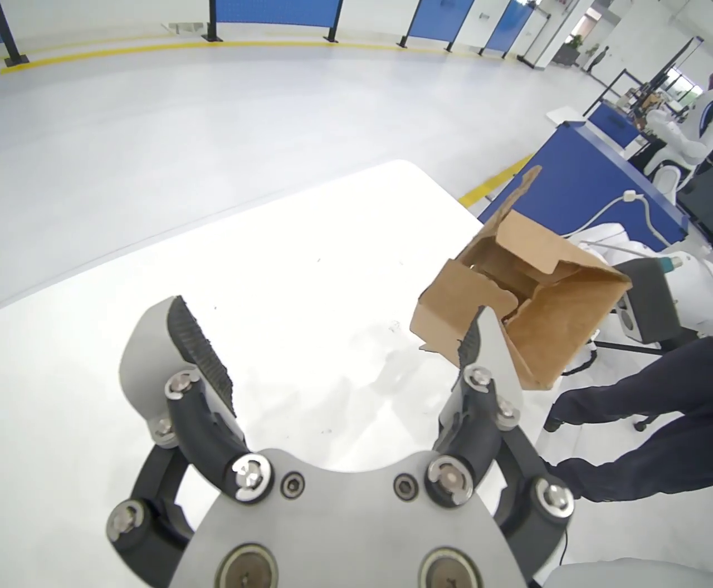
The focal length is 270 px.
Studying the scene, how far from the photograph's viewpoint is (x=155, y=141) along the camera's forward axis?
1.395m

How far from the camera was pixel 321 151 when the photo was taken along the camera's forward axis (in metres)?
1.788

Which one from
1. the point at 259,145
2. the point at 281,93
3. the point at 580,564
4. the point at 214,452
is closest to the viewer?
the point at 214,452

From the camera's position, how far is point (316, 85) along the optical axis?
224.1cm

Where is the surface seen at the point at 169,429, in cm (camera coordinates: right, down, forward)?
(-5.3, 3.9, 7.7)

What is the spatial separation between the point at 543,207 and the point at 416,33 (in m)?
3.990

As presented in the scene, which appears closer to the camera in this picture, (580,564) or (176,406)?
(176,406)

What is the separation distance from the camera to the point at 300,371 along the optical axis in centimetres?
35.3

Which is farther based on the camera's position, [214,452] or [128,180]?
[128,180]

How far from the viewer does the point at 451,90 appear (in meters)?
3.230

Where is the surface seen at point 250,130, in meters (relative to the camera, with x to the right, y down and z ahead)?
(-0.622, -1.096, 1.677)

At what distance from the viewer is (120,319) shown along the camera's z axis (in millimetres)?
313

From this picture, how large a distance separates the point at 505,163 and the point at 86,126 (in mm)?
3288

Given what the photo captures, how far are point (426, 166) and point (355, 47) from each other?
2.212 meters

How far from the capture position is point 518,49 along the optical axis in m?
4.626

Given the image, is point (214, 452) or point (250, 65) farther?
point (250, 65)

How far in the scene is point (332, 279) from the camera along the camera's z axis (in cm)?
44.0

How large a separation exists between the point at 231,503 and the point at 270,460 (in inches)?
0.45

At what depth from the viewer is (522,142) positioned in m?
3.071

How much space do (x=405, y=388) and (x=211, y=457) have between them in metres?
0.352

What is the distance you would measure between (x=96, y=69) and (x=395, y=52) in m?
3.422

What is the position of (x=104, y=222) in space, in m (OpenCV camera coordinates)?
(-1.038, -0.333, 1.086)

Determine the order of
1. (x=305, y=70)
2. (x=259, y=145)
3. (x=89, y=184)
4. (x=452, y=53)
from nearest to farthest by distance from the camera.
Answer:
(x=89, y=184)
(x=259, y=145)
(x=305, y=70)
(x=452, y=53)
